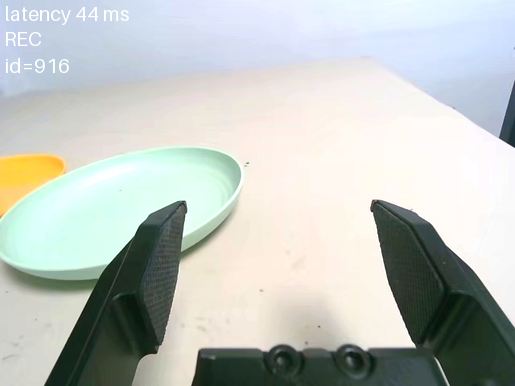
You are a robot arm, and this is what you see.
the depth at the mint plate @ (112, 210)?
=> It's about 10.9 inches away.
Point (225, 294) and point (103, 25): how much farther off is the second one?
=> Something like 21.0 inches.
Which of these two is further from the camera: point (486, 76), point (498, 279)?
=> Point (486, 76), it's more distant.
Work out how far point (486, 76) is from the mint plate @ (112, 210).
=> Somewhere around 35.7 inches.
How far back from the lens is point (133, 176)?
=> That's 13.1 inches.
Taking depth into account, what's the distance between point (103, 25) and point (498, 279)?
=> That's roughly 33.4 inches.
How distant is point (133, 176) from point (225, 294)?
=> I'd say 7.8 inches.
